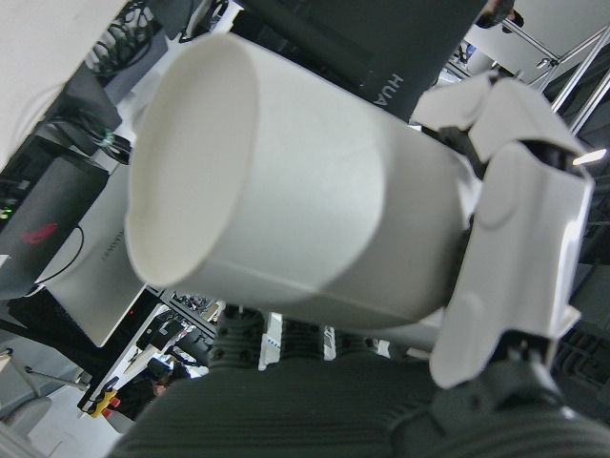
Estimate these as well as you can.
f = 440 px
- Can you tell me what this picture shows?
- A robotic hand with white and black fingers grips a plain white cup, with a laptop, cables and other equipment in the cluttered room behind it.
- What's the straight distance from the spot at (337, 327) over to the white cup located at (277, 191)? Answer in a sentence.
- My estimate is 47 millimeters.
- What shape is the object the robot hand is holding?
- A hollow cylinder
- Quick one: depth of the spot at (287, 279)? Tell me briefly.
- Roughly 96 millimeters.
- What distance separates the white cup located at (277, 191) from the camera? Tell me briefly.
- Approximately 88 millimeters.
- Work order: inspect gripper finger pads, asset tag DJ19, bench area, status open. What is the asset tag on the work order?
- The asset tag is DJ19.
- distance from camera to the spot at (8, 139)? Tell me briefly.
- Roughly 462 millimeters from the viewpoint.
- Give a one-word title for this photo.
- Grasp
